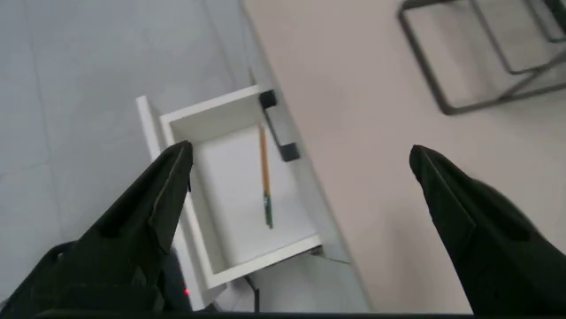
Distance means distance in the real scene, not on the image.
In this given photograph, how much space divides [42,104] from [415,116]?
1.39 m

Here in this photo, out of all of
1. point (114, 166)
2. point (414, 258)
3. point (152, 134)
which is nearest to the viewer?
point (414, 258)

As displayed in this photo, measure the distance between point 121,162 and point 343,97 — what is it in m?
1.03

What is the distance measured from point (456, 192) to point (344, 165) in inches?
6.11

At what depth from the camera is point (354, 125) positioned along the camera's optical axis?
261 millimetres

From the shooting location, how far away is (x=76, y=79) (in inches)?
45.45

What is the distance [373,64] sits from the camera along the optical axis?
0.28 meters

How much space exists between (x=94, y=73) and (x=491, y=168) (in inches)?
53.07

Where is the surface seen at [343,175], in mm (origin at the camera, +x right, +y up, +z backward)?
(52, -15, -246)

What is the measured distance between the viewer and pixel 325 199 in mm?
244

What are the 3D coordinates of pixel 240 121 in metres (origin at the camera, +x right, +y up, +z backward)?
(-0.090, 0.079, -0.641)

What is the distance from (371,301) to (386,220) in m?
0.06

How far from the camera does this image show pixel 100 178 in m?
1.06

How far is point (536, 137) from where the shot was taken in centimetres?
27.8

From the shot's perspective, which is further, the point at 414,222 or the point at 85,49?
the point at 85,49

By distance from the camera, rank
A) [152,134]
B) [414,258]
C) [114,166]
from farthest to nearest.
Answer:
[114,166] → [152,134] → [414,258]

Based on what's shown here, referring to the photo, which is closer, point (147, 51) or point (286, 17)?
point (286, 17)

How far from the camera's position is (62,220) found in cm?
103.3

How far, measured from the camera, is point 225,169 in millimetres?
658

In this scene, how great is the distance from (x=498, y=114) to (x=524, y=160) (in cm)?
4.9

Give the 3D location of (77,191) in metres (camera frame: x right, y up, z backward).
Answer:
(-0.749, -0.126, -1.054)

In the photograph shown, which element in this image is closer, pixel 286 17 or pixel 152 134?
pixel 286 17

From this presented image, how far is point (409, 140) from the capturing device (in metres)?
0.26
